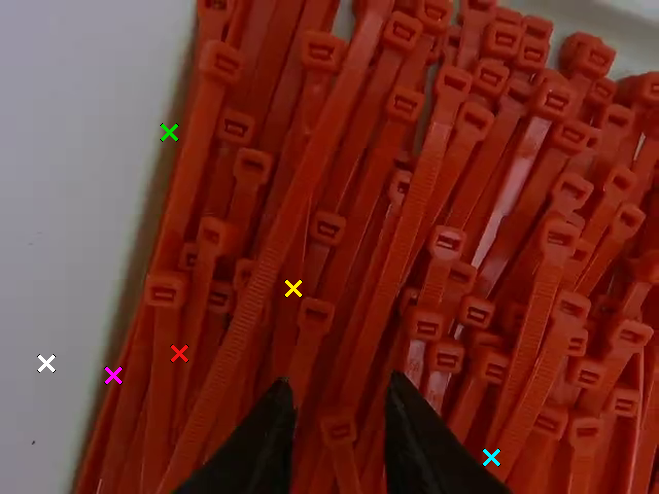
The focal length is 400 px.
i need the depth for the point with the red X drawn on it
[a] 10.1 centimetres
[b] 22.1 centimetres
[a]
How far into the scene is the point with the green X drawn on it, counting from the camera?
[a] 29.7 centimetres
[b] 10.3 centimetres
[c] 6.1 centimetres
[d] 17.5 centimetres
[b]
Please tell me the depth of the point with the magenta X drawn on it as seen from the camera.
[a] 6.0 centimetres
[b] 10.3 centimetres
[b]
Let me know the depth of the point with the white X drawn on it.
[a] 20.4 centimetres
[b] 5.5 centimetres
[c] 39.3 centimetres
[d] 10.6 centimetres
[d]
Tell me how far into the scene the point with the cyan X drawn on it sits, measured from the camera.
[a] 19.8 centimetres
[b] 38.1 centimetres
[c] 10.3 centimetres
[c]
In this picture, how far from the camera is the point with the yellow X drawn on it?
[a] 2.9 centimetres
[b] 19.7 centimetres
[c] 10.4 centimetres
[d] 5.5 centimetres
[c]
